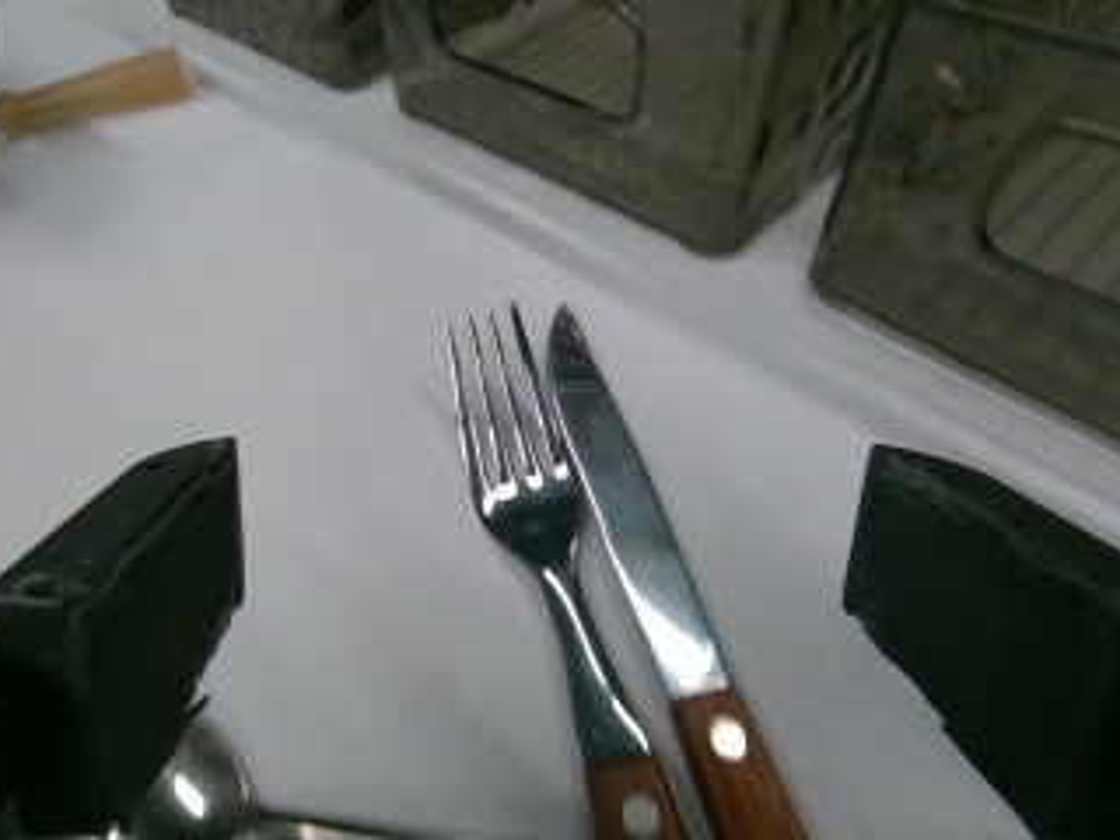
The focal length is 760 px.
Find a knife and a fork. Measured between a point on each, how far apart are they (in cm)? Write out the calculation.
Knife: at (740, 785), depth ≈ 12.4 cm
Fork: at (512, 446), depth ≈ 18.3 cm
Gap in the image plane ≈ 6.3 cm
Depth gap = 18.3 - 12.4 = 5.9 cm
Straight-line distance = √(gap in the image plane² + depth gap²) = √(6.3² + 5.9²) = 8.6 cm
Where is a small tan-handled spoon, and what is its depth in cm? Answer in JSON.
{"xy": [138, 82], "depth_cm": 30.9}
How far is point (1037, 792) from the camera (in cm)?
6.7
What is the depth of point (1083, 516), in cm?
15.7
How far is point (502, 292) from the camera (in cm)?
22.0
